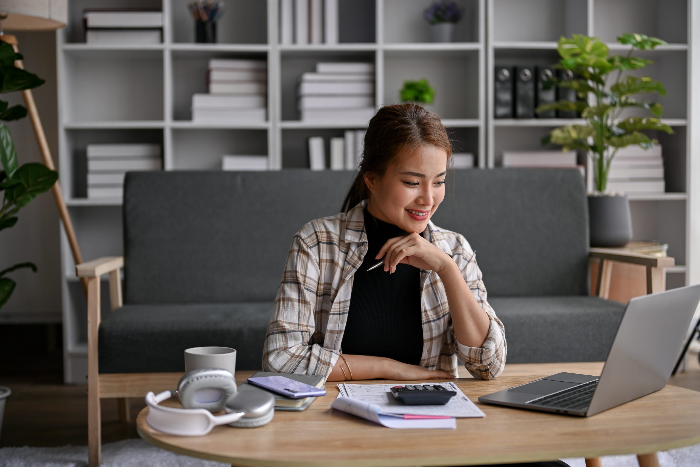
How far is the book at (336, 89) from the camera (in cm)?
315.6
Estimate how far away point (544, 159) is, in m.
3.240
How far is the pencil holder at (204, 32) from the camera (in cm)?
314.8
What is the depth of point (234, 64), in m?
3.160
